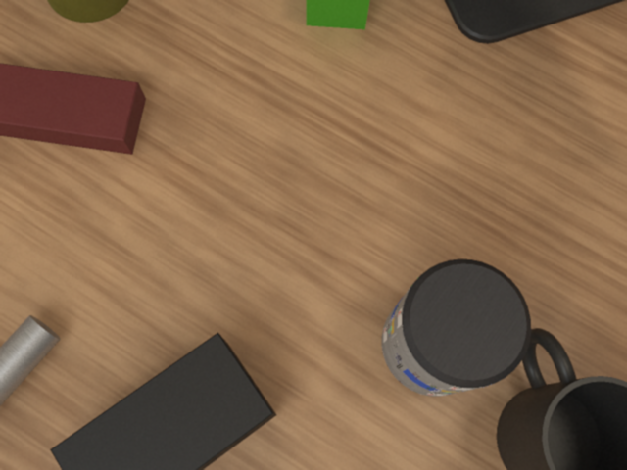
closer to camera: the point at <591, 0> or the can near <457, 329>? The can near <457, 329>
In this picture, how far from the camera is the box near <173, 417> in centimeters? Approximately 40.6 cm
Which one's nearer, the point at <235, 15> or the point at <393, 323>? The point at <393, 323>
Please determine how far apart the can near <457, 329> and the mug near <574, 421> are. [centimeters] Approximately 15.6 cm
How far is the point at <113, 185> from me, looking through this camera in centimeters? Approximately 51.1 cm
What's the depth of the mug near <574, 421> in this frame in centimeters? Approximately 46.4 cm
